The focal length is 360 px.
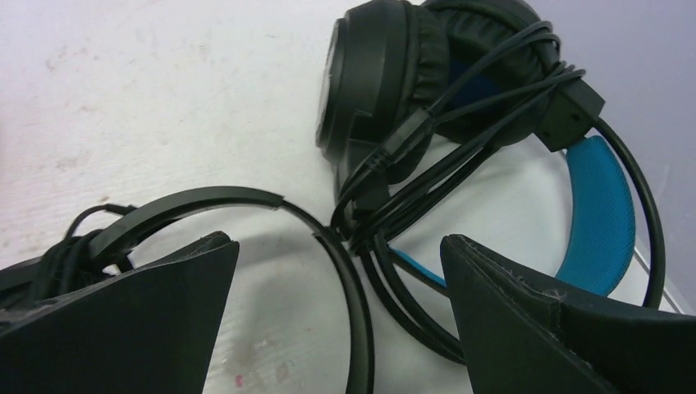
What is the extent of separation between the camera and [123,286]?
3.35 inches

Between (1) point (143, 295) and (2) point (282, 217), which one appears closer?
(1) point (143, 295)

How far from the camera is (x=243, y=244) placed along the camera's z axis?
0.677 feet

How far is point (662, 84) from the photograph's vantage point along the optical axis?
0.915ft

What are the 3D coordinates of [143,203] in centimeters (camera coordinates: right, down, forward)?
(-12.0, 0.4, 21.0)

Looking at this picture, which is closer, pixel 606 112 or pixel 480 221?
pixel 480 221

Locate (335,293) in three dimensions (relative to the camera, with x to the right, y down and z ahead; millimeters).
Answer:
(-6, 54, 199)

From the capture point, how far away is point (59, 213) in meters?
0.200

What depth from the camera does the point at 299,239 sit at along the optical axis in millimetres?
212

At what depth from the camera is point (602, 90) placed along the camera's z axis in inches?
11.35

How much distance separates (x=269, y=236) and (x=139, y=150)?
0.104 meters

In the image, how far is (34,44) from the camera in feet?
0.845

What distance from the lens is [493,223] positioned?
235 millimetres

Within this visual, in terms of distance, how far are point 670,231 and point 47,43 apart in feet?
1.583

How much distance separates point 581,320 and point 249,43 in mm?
293

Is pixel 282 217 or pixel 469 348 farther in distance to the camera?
pixel 282 217

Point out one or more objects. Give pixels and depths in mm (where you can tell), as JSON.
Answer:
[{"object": "cabled ear cup", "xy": [377, 78], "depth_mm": 160}, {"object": "blue headband", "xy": [603, 217], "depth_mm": 203}, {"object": "thin black band", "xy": [246, 201]}]

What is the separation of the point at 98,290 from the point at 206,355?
0.051m
